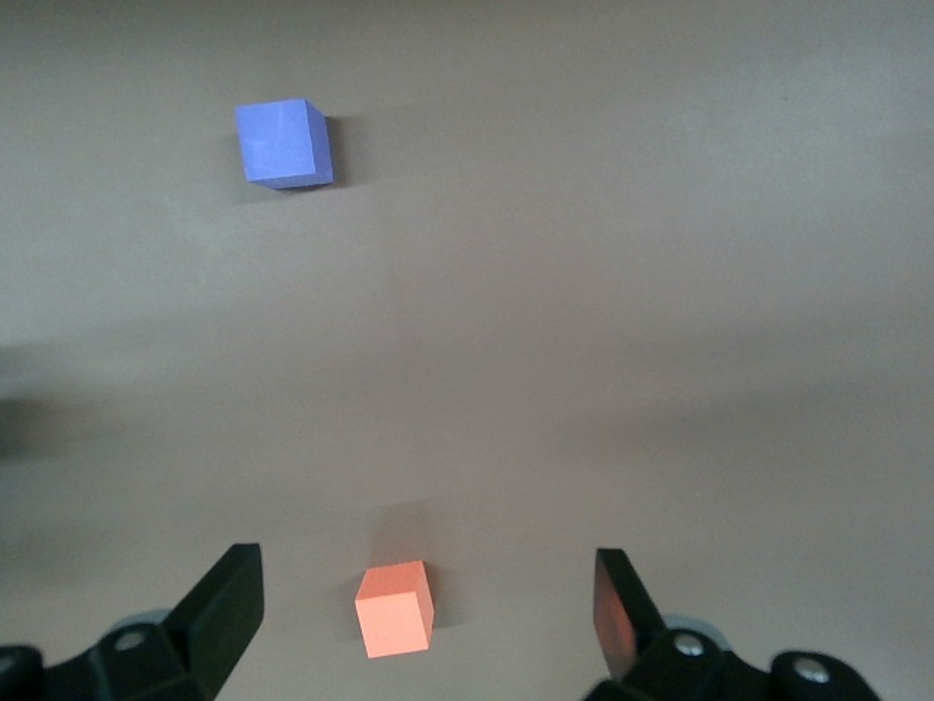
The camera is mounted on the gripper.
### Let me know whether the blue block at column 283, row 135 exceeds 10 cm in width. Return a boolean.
false

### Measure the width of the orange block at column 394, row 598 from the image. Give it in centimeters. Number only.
7.4

